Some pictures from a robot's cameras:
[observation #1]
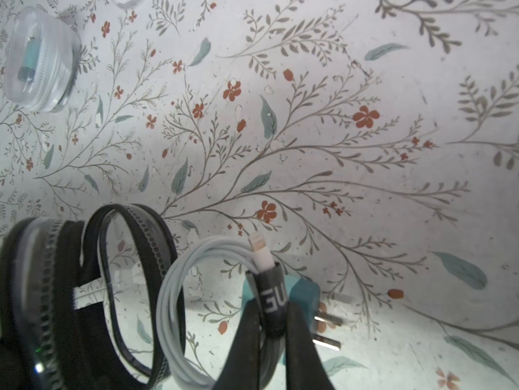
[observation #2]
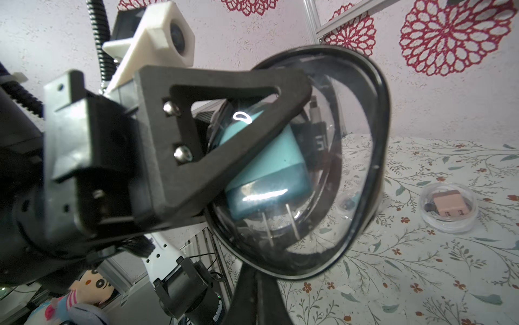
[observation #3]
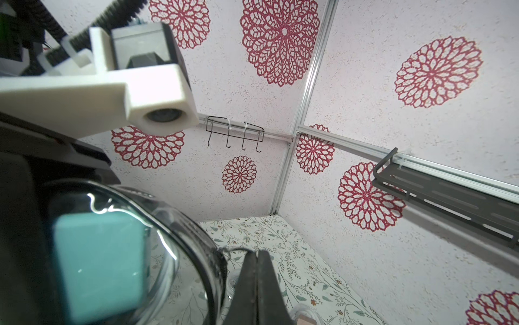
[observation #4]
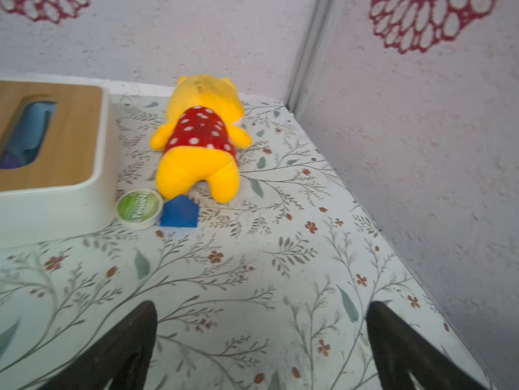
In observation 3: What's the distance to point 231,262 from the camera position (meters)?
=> 0.560
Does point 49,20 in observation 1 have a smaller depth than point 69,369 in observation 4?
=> No.
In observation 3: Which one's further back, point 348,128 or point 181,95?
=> point 348,128
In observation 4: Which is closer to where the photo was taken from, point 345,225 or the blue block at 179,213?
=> blue block at 179,213
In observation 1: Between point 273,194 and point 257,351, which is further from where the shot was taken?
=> point 273,194
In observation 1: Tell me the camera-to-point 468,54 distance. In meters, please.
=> 0.111
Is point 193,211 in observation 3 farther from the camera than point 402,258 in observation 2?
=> Yes.
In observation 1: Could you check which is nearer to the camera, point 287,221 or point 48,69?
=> point 287,221
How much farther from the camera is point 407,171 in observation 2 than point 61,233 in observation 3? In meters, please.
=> 0.434
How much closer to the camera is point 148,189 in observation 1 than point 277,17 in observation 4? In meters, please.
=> 0.224
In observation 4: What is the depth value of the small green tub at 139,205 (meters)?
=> 0.242
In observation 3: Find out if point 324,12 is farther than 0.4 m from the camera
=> Yes.
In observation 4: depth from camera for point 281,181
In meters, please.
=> 0.339
